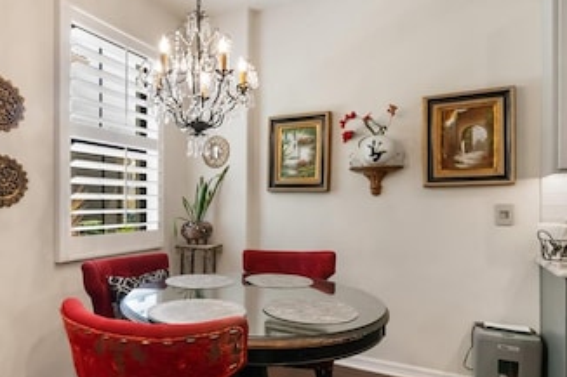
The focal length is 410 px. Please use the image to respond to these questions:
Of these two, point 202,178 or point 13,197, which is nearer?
point 13,197

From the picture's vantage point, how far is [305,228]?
329cm

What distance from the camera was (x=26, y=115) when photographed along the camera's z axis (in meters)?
2.06

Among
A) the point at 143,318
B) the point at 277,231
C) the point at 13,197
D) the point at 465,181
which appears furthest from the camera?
the point at 277,231

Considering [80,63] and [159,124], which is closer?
[80,63]

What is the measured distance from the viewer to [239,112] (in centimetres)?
320

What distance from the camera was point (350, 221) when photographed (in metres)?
3.18

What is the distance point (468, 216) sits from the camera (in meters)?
2.90

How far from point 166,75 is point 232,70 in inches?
13.1

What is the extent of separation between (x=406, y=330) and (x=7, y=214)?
2.67 metres

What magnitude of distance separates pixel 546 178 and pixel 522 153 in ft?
0.63

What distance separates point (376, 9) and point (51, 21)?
2256mm

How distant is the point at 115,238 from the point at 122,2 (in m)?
1.71

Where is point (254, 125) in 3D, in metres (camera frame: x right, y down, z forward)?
(-0.28, -0.53, 3.39)

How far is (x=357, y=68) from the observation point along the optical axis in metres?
3.16

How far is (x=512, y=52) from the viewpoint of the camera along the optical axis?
281 cm

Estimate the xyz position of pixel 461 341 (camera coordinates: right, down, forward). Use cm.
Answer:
(112, 100, 293)

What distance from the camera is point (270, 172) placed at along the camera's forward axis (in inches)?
133

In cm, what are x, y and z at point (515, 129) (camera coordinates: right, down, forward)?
(140, -38, 279)

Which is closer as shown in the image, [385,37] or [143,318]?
[143,318]

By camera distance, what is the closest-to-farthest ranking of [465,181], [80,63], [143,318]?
[143,318], [80,63], [465,181]

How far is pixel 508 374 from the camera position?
2.63 m

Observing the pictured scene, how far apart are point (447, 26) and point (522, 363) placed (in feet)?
7.00
